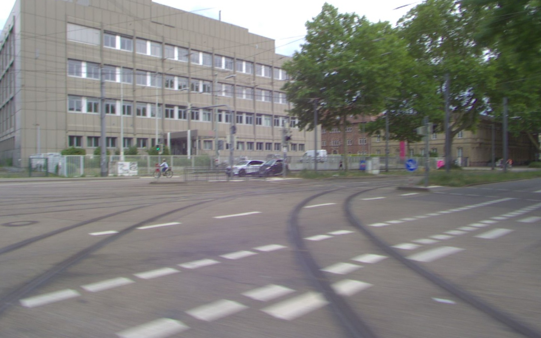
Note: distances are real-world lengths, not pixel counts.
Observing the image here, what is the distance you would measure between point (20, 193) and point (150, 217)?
1101cm

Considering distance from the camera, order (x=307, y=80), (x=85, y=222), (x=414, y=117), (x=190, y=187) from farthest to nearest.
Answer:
(x=414, y=117), (x=307, y=80), (x=190, y=187), (x=85, y=222)

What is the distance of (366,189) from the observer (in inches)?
778

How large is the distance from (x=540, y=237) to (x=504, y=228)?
0.93 meters

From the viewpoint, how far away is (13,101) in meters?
50.3

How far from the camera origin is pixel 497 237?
7877mm

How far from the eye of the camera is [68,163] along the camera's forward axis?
33.9 metres

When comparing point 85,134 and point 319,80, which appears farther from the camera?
point 85,134

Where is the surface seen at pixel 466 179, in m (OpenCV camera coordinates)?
(12.05, 0.61, 23.71)

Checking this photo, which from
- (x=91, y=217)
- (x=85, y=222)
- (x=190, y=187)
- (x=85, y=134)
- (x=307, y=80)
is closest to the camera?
(x=85, y=222)

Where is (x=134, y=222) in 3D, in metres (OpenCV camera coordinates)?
(-3.32, 1.26, 8.84)

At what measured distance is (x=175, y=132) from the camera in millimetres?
54176

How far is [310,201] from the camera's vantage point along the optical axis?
46.6 feet

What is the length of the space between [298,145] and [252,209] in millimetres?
67052

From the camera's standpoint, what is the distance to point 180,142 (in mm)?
62303

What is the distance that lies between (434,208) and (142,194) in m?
11.8

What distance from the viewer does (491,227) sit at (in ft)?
29.9

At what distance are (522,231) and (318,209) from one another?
4990 mm

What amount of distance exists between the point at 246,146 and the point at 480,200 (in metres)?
54.4

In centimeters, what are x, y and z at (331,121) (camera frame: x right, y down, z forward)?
(603, -463, 3740)

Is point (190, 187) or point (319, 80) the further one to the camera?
point (319, 80)

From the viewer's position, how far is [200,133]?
163 feet

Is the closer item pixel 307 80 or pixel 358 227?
pixel 358 227
